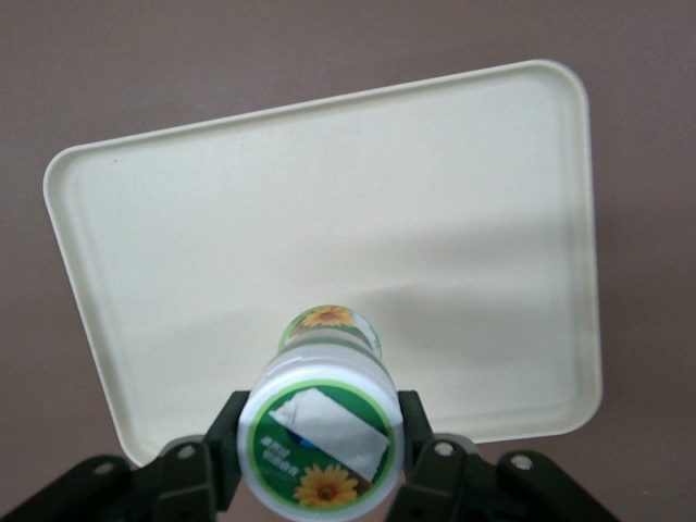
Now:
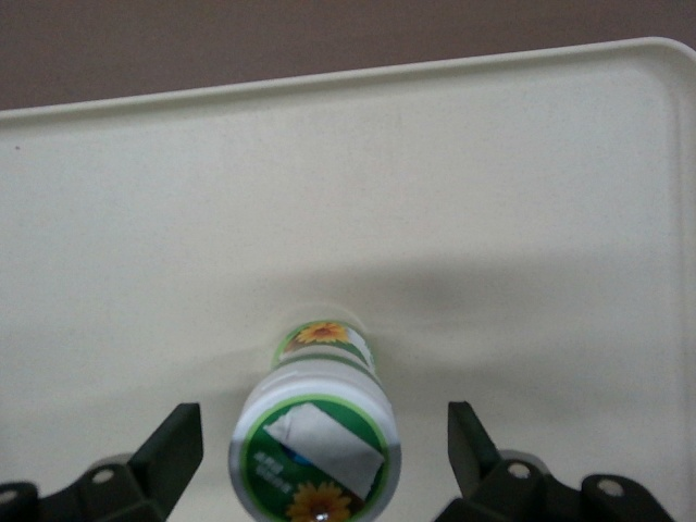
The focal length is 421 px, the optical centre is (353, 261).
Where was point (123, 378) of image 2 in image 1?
[188, 307]
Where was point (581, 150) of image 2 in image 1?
[490, 142]
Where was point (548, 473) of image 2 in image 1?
on the gripper
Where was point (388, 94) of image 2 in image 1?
[350, 111]
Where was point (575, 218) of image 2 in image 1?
[487, 191]
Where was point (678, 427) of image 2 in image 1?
[568, 339]
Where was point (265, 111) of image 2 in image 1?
[268, 128]
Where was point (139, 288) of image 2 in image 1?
[195, 249]
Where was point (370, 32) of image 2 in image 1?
[335, 68]
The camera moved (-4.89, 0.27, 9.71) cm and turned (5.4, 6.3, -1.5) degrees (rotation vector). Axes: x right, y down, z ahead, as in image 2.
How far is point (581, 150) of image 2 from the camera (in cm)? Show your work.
Same point in image 1: (490, 142)
Lens distortion: small
Without the rotation = (490, 142) rotated by (-5.4, -6.3, 1.5) degrees = (440, 189)
Disparity in x = 440 - 581 = -141 px
Pixels from centre = 440 - 353 = 87 px
Depth = (focal length × move right - pixels from centre × move ahead) / disparity = (421 × (-4.89) - 87 × 9.71) / (-141) = (-2058.69 - 844.77) / (-141) = -2903.46 / (-141) = 20.6 cm
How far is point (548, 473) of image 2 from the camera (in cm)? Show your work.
Same point in image 1: it moves with the camera, so can't triangulate
Depth ≈ 9.7 cm
